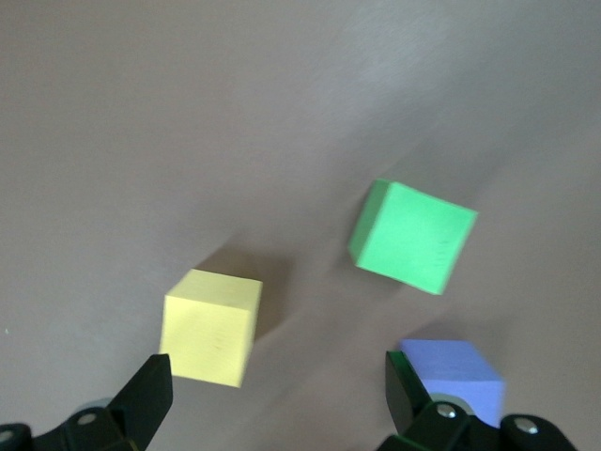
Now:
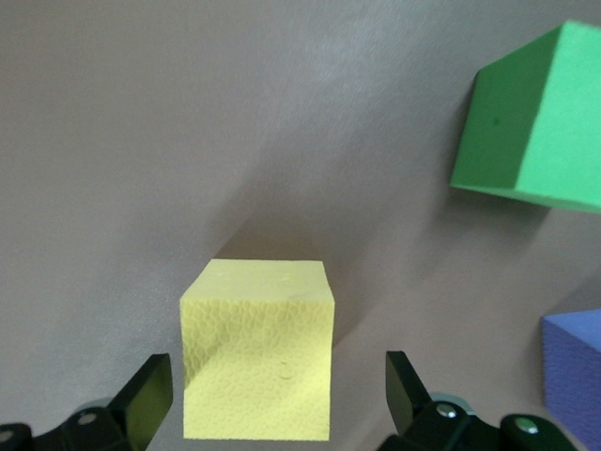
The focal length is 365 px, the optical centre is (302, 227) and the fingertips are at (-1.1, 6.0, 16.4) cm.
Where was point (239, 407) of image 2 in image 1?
[190, 359]
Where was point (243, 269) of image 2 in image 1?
[209, 279]
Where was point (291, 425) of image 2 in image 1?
[217, 374]
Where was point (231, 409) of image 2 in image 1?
[185, 360]
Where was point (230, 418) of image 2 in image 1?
[184, 365]
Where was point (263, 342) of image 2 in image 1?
[208, 326]
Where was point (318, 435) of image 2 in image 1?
[231, 382]
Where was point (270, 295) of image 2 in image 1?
[217, 300]
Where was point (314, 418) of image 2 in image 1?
[229, 372]
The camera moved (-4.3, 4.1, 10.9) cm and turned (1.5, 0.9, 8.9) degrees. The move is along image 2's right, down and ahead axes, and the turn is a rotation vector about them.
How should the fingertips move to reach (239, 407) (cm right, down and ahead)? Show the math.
In image 1: (190, 359)
Lens distortion: small, but the point shifts too little to triangulate reliably
Estimated depth: about 14.4 cm
Right of the camera = (x - centre x) * depth / focal length = (239 - 302) * 14.4 / 365 = -2.5 cm
Down from the camera = (y - centre y) * depth / focal length = (407 - 227) * 14.4 / 365 = 7.1 cm
Offset = (right, down, depth) - fingertips = (-2.5, 7.1, 14.4) - (-1.1, 6.0, 16.4) = (-1.4, 1.1, -2.0) cm
Between the fingers? yes
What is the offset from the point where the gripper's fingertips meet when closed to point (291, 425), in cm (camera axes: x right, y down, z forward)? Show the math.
In image 1: (217, 374)
Lens distortion: small
With the camera's turn undone = (217, 374) rotated by (-1.5, -0.9, -8.9) degrees = (235, 398)
Parallax in x = 235 - 291 = -56 px
Pixels from centre = 235 - 302 = -67 px
Depth = (focal length * move right - pixels from centre * move ahead) / parallax = (365 * (-4.3) - (-67) * 10.9) / (-56) = (-1569.5 - (-730.3)) / (-56) = -839.2 / (-56) = 15.0 cm
Right of the camera = (x - centre x) * depth / focal length = (291 - 302) * 15.0 / 365 = -0.5 cm
Down from the camera = (y - centre y) * depth / focal length = (425 - 227) * 15.0 / 365 = 8.1 cm
Offset = (right, down, depth) - fingertips = (-0.5, 8.1, 15.0) - (-1.1, 6.0, 16.4) = (0.6, 2.1, -1.4) cm
Between the fingers? no
